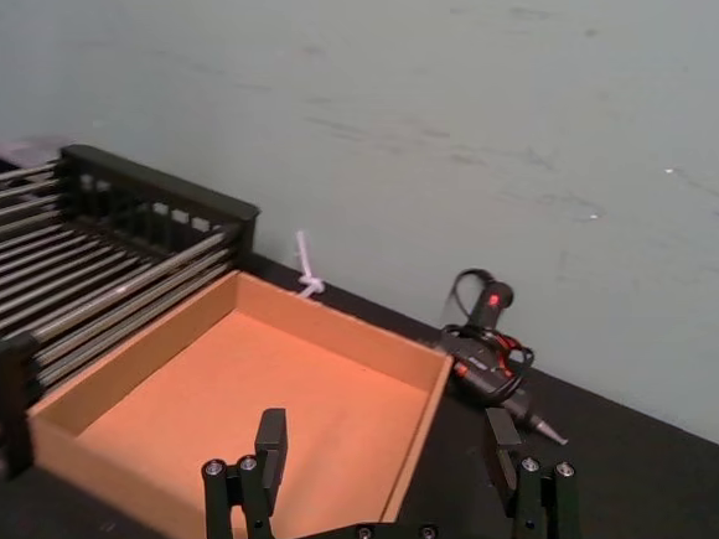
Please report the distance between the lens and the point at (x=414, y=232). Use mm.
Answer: I'd estimate 473 mm.
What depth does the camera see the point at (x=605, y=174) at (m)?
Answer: The depth is 0.387 m.
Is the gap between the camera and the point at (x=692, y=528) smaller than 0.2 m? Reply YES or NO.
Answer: NO
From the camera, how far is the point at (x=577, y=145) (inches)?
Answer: I'd estimate 15.3 in.
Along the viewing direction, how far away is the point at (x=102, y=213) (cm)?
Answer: 49.3 cm, roughly.
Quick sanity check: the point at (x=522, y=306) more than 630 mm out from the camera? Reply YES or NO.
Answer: NO
